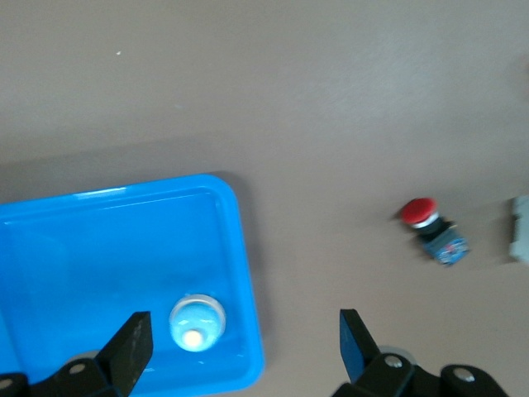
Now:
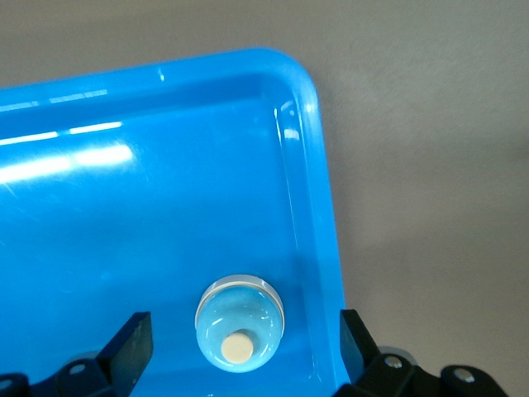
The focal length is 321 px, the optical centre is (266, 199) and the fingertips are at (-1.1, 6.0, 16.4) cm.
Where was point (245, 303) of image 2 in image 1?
[198, 313]
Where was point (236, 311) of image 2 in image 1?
[192, 317]
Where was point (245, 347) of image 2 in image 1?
[197, 338]
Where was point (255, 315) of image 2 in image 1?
[203, 320]
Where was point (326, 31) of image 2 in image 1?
[247, 151]
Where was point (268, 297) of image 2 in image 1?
[213, 309]
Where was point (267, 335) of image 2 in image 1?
[210, 331]
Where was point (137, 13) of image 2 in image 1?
[132, 142]
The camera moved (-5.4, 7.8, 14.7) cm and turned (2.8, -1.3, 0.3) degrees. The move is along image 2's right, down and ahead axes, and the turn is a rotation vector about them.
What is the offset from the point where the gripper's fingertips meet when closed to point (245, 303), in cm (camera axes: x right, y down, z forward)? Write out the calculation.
Same point in image 1: (198, 313)
Lens distortion: small
Corrected for the turn = (198, 313) rotated by (-2.8, 1.3, -0.3) degrees = (205, 331)
Parallax in x = 205 - 245 = -40 px
Pixels from centre = 205 - 266 = -61 px
Depth = (focal length × move right - pixels from centre × move ahead) / parallax = (321 × (-5.4) - (-61) × 14.7) / (-40) = (-1733.4 - (-896.7)) / (-40) = -836.7 / (-40) = 20.9 cm
Right of the camera = (x - centre x) × depth / focal length = (245 - 266) × 20.9 / 321 = -1.4 cm
Down from the camera = (y - centre y) × depth / focal length = (303 - 199) × 20.9 / 321 = 6.8 cm
From the fingertips = (right, down, depth) - fingertips = (-1.4, 6.8, 20.9) - (-1.1, 6.0, 16.4) = (-0.3, 0.8, 4.5) cm
Between the fingers? no
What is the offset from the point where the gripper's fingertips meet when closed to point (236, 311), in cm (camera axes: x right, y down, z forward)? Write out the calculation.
Same point in image 1: (192, 317)
Lens distortion: small
Corrected for the turn = (192, 317) rotated by (-2.8, 1.3, -0.3) degrees = (199, 335)
Parallax in x = 199 - 236 = -37 px
Pixels from centre = 199 - 266 = -67 px
Depth = (focal length × move right - pixels from centre × move ahead) / parallax = (321 × (-5.4) - (-67) × 14.7) / (-37) = (-1733.4 - (-984.9)) / (-37) = -748.5 / (-37) = 20.2 cm
Right of the camera = (x - centre x) × depth / focal length = (236 - 266) × 20.2 / 321 = -1.9 cm
Down from the camera = (y - centre y) × depth / focal length = (311 - 199) × 20.2 / 321 = 7.0 cm
From the fingertips = (right, down, depth) - fingertips = (-1.9, 7.0, 20.2) - (-1.1, 6.0, 16.4) = (-0.8, 1.0, 3.8) cm
Between the fingers? no
